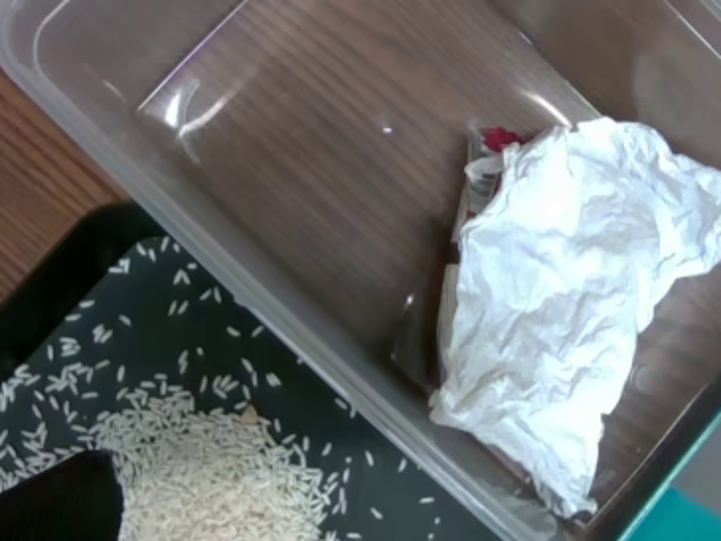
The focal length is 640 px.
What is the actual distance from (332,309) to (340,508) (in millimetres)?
90

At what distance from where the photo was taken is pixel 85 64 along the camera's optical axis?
24.3cm

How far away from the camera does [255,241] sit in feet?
0.985

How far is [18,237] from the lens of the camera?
0.298 metres

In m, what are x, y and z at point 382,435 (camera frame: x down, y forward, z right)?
(0.076, 0.296, 0.011)

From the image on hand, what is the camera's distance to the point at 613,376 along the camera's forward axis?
0.786 feet

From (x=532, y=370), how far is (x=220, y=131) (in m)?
0.176

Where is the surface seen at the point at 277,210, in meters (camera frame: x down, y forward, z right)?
(-0.028, 0.303, -0.038)

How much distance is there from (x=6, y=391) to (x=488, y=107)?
251mm

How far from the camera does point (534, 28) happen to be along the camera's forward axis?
0.989ft

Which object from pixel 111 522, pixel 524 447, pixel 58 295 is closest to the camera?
pixel 111 522

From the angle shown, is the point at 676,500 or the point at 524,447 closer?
the point at 524,447

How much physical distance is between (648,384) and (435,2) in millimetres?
215

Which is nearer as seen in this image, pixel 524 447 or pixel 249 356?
pixel 524 447

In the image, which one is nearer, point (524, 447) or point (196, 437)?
point (524, 447)

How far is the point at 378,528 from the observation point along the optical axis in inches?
11.61

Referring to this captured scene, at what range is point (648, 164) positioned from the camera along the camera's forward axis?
282 mm

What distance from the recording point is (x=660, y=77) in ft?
0.854

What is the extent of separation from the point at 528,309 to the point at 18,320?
20.7 cm

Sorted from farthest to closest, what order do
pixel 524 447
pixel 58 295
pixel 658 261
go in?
pixel 58 295, pixel 658 261, pixel 524 447

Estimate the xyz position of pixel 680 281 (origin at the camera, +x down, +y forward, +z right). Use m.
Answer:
(0.006, 0.306, 0.160)

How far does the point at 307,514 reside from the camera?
0.961ft

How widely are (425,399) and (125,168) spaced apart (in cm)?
16.3
